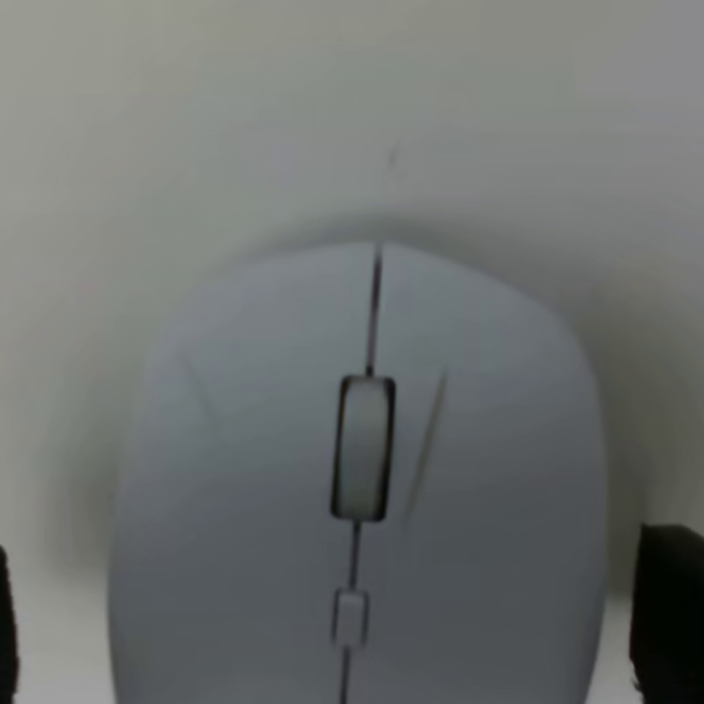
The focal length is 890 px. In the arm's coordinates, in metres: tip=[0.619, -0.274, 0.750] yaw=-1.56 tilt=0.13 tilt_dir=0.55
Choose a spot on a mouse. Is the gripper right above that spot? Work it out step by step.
Mouse: pixel (360, 484)
Going straight down, the gripper lands at: (313, 576)
Error right in the picture ≈ 0.005 m
Error up in the picture ≈ 0.020 m
Picture right, in the arm's axes = (cos(yaw), sin(yaw)) = (cos(-1.56), sin(-1.56)) = (0.011, -1.000)
Picture up, in the arm's axes = (-sin(yaw), cos(yaw)) = (1.000, 0.011)
Move = error right × picture right + error up × picture up = 0.005 × (0.011, -1.000) + 0.020 × (1.000, 0.011) = (0.020, -0.005) m
Target = tip + move = (0.619, -0.274) + (0.020, -0.005) = (0.639, -0.279) m
Length of the move = √(0.020² + (-0.005)²) = 0.021 m
Lined up (within 0.02 m)? 0.021 ≥ 0.02, so no
